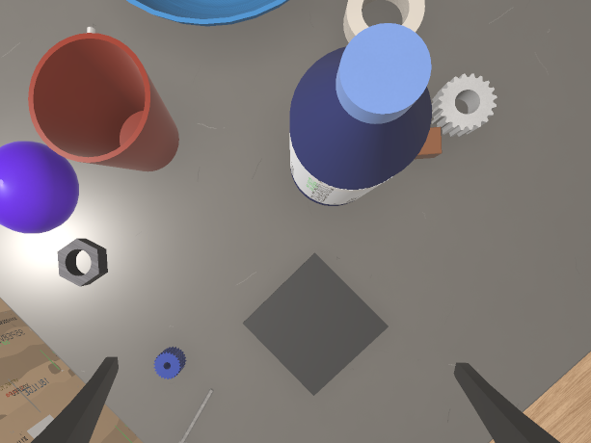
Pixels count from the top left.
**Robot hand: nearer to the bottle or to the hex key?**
It's the bottle.

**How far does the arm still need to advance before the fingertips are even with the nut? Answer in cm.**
Estimated 23cm.

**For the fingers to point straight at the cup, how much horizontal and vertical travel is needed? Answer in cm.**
11cm left and 5cm up.

